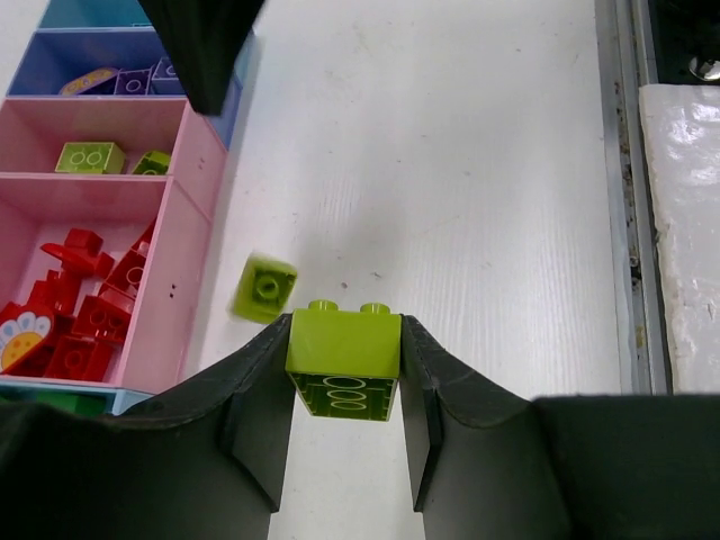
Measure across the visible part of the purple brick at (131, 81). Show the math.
Physical size ≈ 2.7 cm
Edges: (117, 81), (149, 81)
Size in the image = 149 - 117 = 32 px
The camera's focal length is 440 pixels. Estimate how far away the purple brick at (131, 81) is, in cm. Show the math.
Distance from the camera = focal length × physical size / size in the image = 440 × 2.7 / 32 = 37.1 cm
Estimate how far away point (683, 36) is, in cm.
40.5
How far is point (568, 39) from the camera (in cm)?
42.5
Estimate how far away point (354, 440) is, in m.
0.310
